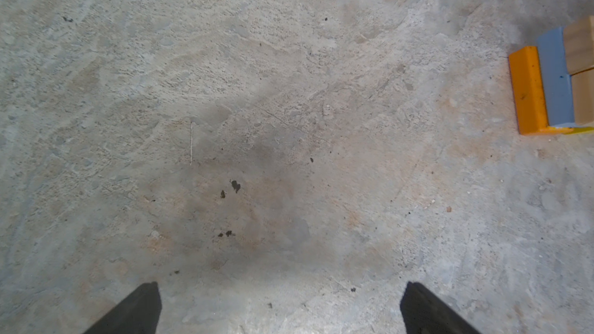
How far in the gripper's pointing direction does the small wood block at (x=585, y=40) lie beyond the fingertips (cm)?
10 cm
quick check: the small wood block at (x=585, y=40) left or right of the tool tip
Right
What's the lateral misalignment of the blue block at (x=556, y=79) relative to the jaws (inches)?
Right: 7 in
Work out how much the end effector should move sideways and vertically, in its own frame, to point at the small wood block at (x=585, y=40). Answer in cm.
Right: 19 cm and up: 7 cm
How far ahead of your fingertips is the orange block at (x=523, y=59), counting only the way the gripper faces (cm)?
13 cm
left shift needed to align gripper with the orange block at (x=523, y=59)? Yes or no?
No
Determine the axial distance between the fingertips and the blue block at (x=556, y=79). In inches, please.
4 in
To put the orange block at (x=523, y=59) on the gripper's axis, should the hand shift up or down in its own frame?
Up
